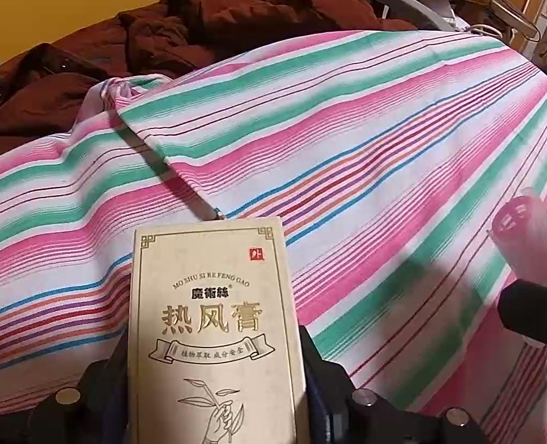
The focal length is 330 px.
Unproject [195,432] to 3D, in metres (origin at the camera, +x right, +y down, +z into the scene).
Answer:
(-0.019, 0.057, 0.074)

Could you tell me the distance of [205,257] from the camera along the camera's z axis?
0.101 metres

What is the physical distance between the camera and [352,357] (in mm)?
141

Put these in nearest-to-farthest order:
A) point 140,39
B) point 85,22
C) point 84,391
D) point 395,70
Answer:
point 84,391 → point 395,70 → point 140,39 → point 85,22

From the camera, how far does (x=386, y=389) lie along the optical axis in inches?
5.28

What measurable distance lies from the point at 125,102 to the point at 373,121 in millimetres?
183

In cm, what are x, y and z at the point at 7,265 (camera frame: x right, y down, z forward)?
(-15.0, 2.3, 14.3)

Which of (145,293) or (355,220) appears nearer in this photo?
(145,293)

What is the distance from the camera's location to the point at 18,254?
0.149 metres

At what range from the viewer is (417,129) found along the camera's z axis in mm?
247

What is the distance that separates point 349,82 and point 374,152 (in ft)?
0.273

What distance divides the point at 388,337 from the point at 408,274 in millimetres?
40

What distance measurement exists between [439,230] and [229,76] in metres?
0.186

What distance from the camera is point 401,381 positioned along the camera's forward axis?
13.7 cm

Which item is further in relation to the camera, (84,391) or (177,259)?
(177,259)

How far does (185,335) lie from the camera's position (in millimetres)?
88

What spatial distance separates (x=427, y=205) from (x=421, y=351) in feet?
0.318

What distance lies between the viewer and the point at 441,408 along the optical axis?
5.15 inches

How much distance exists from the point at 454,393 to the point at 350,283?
84mm

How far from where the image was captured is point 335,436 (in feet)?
0.221

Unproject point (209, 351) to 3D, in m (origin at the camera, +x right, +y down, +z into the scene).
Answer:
(-0.017, 0.036, 0.087)

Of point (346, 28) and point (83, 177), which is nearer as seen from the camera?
point (83, 177)

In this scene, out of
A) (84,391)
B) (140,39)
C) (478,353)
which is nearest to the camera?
(84,391)
